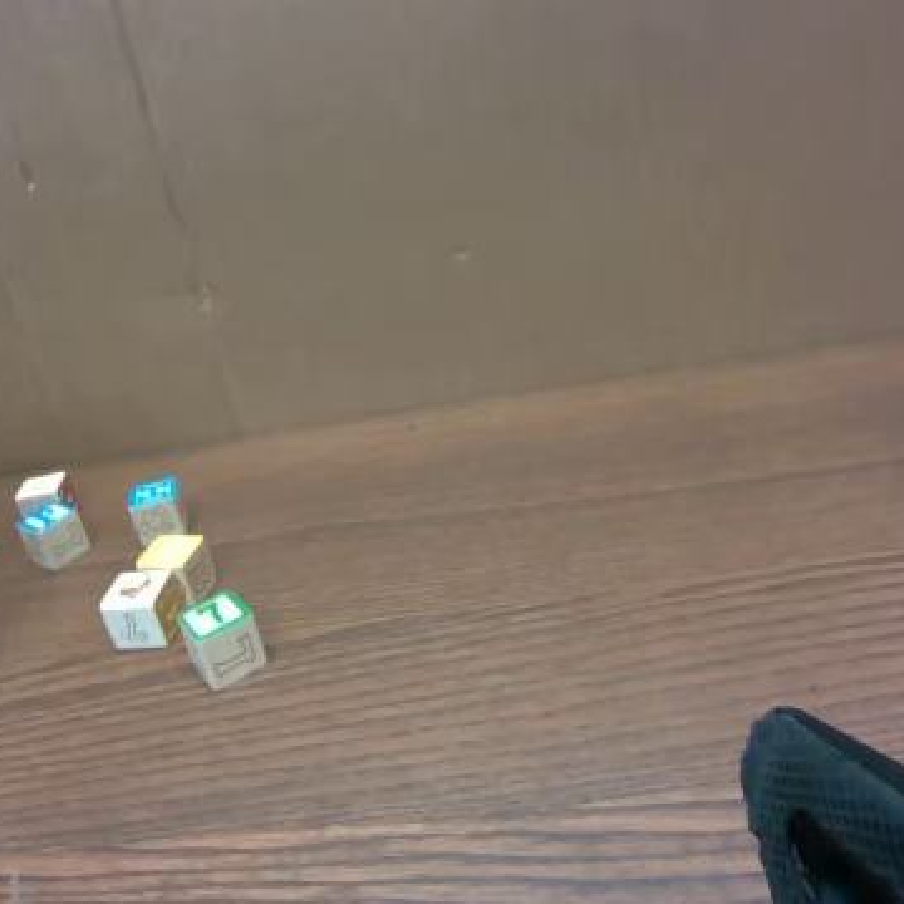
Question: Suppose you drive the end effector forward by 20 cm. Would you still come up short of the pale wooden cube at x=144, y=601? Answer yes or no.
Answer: Yes

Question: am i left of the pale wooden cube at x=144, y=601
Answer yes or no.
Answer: No

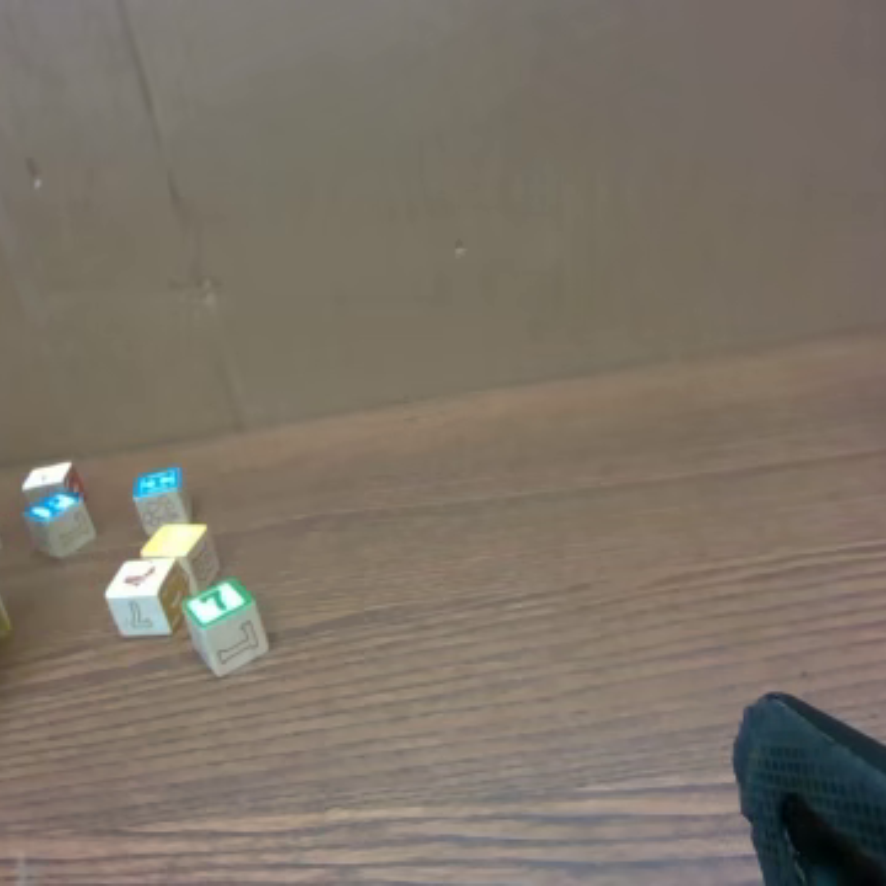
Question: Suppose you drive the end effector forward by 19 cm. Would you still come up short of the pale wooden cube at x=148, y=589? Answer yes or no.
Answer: Yes

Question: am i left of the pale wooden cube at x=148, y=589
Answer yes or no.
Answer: No

